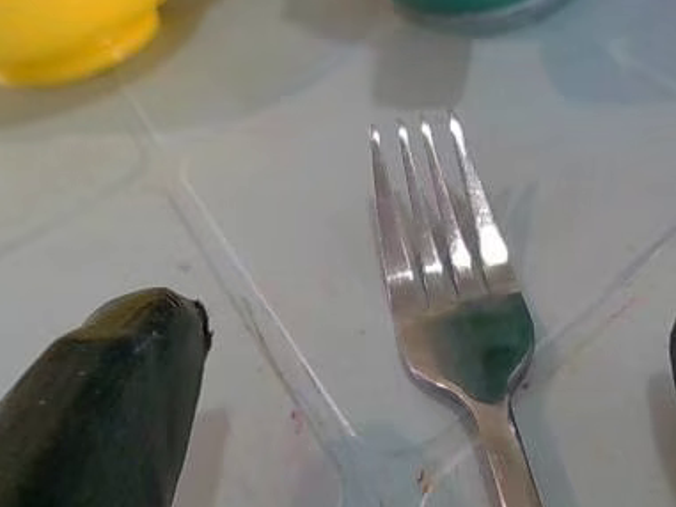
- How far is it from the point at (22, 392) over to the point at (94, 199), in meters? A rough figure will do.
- 0.11 meters
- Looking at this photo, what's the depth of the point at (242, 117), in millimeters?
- 193 millimeters
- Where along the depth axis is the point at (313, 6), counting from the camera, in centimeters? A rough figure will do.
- 23 centimeters
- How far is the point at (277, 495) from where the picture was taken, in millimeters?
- 112 millimeters
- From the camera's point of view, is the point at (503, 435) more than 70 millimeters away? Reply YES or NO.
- YES
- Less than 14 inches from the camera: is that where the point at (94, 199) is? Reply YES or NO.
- YES
